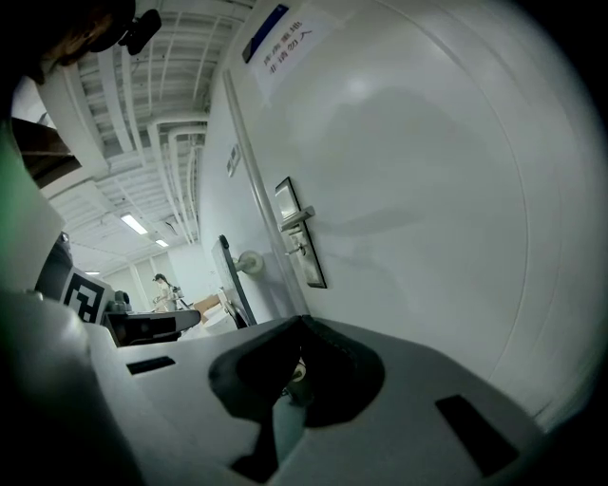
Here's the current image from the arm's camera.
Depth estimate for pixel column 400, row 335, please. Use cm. 26.2 centimetres
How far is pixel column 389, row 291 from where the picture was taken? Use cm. 26.4 centimetres
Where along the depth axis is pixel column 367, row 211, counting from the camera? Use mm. 254 millimetres
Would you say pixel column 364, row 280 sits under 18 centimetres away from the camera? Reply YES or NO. NO
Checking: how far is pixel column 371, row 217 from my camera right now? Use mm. 251 millimetres
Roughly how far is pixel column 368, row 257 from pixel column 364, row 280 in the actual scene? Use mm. 58 millimetres
